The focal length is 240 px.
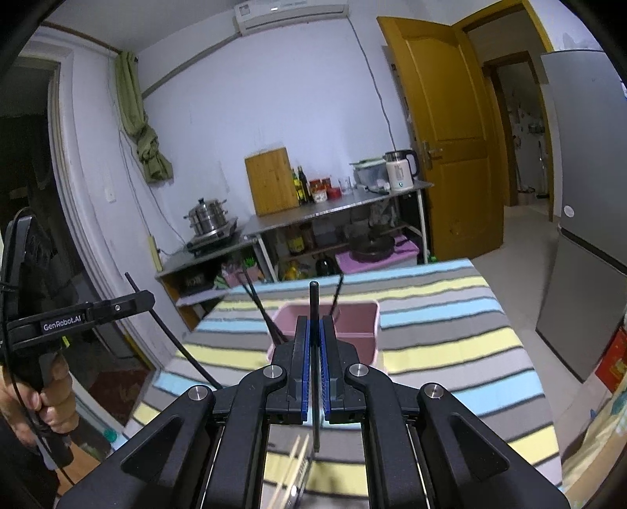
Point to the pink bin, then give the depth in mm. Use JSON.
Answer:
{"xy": [368, 313], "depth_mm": 313}

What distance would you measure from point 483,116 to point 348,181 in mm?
1219

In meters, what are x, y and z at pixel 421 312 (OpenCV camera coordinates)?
(0.215, 0.098, 0.434)

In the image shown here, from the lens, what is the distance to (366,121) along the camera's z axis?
1528 millimetres

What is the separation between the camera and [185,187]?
158.6cm

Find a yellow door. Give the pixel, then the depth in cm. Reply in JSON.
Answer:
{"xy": [451, 129], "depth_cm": 126.0}

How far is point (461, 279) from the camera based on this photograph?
0.497 m

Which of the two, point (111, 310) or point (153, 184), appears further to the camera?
point (153, 184)

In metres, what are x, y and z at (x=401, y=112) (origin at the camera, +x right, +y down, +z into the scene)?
(0.685, -1.154, 1.504)

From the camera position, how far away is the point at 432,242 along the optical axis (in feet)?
5.190

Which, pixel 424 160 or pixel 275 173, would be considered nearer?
pixel 424 160

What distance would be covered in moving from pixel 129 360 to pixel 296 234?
5.909 ft

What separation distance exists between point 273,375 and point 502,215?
7.409 ft

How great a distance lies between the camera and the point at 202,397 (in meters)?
0.062

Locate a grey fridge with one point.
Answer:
[588, 204]

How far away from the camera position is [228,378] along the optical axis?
41.4 centimetres

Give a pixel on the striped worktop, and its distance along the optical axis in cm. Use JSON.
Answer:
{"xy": [451, 333], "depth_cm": 36.2}

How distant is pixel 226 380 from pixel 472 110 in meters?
2.034

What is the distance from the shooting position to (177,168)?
1524mm

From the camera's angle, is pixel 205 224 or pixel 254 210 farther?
pixel 254 210

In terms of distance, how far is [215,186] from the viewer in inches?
63.80
